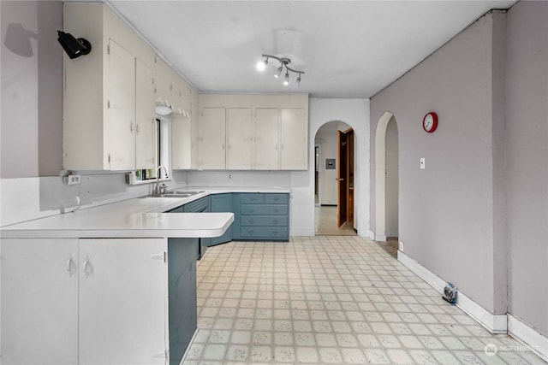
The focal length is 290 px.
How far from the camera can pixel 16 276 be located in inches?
63.4

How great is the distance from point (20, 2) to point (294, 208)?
4378 mm

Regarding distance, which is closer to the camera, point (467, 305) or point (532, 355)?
point (532, 355)

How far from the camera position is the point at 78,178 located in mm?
2422

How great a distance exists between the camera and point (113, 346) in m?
1.63

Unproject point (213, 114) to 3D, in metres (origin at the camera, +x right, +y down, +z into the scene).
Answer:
(-1.04, -1.18, 5.04)

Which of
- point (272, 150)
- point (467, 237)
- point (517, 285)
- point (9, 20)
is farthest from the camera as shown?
point (272, 150)

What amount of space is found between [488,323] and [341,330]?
1169mm

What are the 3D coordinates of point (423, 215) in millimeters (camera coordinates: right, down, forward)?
(1714, 383, 3346)

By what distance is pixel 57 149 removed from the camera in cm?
224

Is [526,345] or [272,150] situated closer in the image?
[526,345]

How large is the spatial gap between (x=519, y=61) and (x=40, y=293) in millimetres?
3478

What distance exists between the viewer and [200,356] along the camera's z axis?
1979 mm

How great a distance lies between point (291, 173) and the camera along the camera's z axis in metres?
5.43

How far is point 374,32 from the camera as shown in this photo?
2748 millimetres

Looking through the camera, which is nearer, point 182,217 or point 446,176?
point 182,217

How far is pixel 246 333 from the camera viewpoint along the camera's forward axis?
2.24 meters

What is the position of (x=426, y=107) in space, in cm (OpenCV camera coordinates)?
(171, -84, 326)

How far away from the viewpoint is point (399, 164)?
401cm

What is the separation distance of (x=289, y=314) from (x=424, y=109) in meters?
2.65

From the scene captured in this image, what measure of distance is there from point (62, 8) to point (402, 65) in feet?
11.4

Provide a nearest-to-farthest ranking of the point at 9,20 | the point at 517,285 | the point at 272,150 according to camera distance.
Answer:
1. the point at 9,20
2. the point at 517,285
3. the point at 272,150

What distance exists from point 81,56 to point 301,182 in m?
3.87
